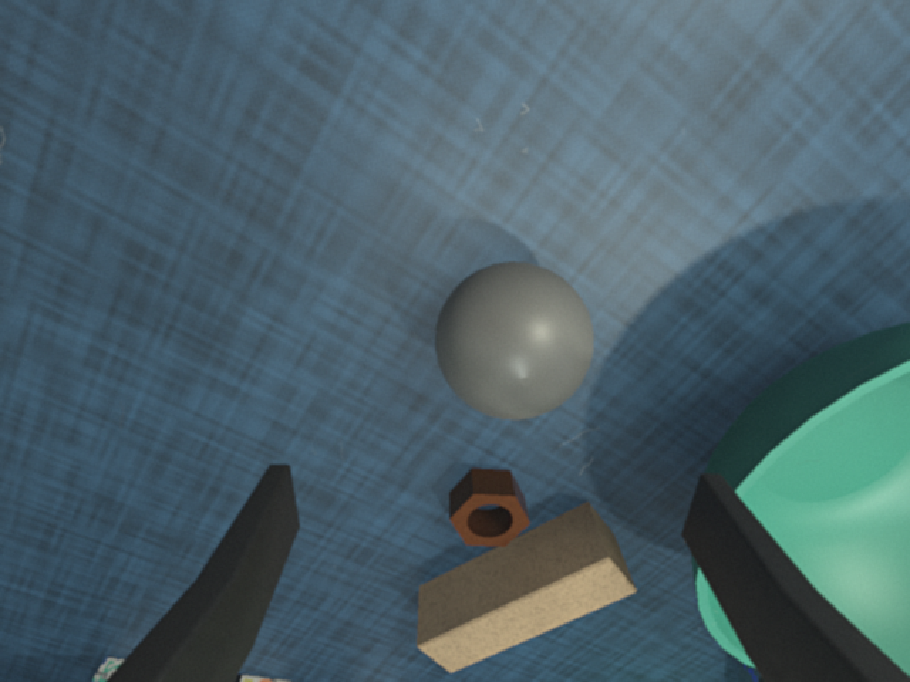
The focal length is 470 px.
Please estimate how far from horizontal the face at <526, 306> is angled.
50 degrees

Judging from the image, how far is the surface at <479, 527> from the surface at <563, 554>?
32 mm

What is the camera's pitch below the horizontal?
63 degrees

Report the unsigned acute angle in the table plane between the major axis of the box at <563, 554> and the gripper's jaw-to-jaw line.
37 degrees

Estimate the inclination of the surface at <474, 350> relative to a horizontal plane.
38 degrees

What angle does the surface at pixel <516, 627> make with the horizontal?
0 degrees

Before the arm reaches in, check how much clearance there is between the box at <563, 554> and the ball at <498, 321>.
69 mm

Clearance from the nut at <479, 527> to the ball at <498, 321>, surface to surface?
44 mm

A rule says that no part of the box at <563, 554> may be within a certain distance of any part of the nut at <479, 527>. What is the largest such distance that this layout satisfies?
12 mm

